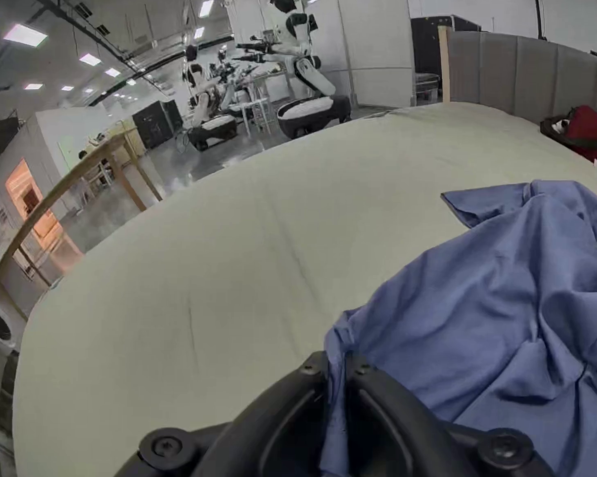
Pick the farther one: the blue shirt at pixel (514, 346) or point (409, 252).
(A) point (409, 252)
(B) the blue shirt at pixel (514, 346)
(A) point (409, 252)
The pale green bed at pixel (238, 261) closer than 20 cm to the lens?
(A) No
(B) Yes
(A) No
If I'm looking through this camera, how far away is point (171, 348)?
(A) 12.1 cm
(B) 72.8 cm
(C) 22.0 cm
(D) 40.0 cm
(C) 22.0 cm
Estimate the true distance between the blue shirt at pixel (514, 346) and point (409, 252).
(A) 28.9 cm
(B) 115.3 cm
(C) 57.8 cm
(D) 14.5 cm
(D) 14.5 cm
